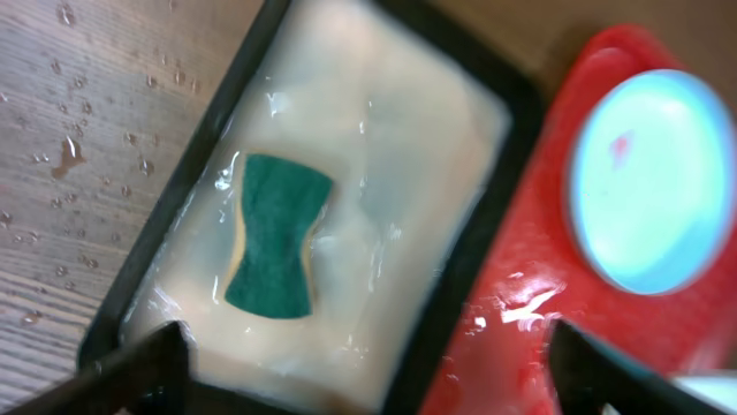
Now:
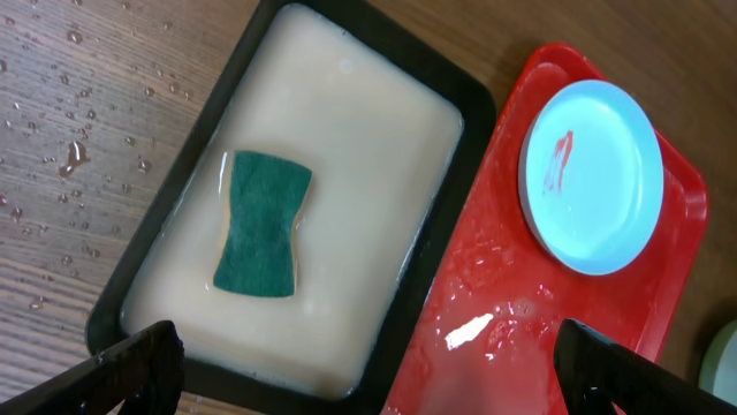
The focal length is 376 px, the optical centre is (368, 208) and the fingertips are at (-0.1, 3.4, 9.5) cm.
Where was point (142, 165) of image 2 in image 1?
[144, 165]
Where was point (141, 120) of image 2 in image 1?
[142, 115]
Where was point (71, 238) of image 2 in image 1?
[66, 247]
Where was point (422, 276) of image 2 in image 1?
[454, 292]
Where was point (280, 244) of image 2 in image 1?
[292, 260]
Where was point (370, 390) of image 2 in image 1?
[393, 412]
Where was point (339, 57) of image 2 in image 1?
[368, 40]
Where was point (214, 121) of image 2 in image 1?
[224, 116]
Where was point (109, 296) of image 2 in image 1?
[109, 309]
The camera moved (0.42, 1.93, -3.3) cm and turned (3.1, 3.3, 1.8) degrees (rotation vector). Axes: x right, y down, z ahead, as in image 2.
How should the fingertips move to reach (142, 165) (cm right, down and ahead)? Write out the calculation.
Match in image 1: (144, 165)
Lens distortion: small
Without the rotation = (144, 165) rotated by (-3.1, -3.3, -1.8) degrees = (114, 192)
Disparity in x = 114 - 142 = -28 px
Pixels from centre = 114 - 368 = -254 px
Depth = (focal length * move right - pixels from centre * move ahead) / disparity = (376 * 0.42 - (-254) * (-3.3)) / (-28) = (157.92 - 838.2) / (-28) = -680.28 / (-28) = 24.3 cm
Right of the camera ~ -14.8 cm
Down from the camera ~ -2.8 cm
Offset = (right, down, depth) - fingertips = (-14.8, -2.8, 24.3) - (-0.1, 3.4, 9.5) = (-14.7, -6.2, 14.8) cm
Between the fingers? no
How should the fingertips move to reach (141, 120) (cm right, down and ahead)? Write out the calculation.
Match in image 1: (142, 115)
Lens distortion: small
Without the rotation = (142, 115) rotated by (-3.1, -3.3, -1.8) degrees = (112, 141)
Disparity in x = 112 - 141 = -29 px
Pixels from centre = 112 - 368 = -256 px
Depth = (focal length * move right - pixels from centre * move ahead) / disparity = (376 * 0.42 - (-256) * (-3.3)) / (-29) = (157.92 - 844.8) / (-29) = -686.88 / (-29) = 23.7 cm
Right of the camera ~ -14.6 cm
Down from the camera ~ -5.6 cm
Offset = (right, down, depth) - fingertips = (-14.6, -5.6, 23.7) - (-0.1, 3.4, 9.5) = (-14.5, -9.0, 14.2) cm
Between the fingers? no
